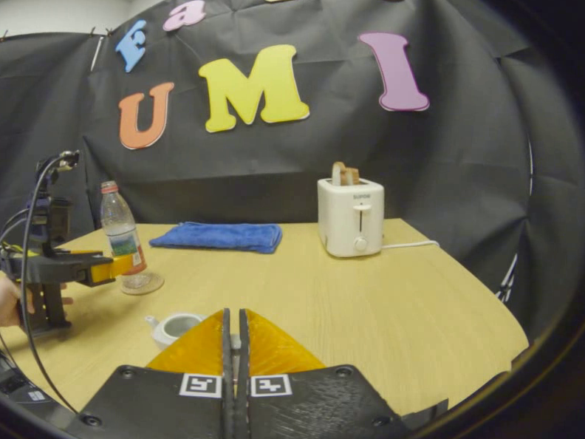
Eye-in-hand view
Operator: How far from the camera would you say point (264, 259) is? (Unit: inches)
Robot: 22.1 in.
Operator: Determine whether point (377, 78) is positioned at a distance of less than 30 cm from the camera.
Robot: No.
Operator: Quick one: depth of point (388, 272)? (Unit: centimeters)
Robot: 46.1 cm.
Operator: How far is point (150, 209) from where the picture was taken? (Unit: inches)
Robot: 38.0 in.
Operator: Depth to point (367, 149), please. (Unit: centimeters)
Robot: 70.9 cm.
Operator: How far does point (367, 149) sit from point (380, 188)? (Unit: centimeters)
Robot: 26.8 cm.
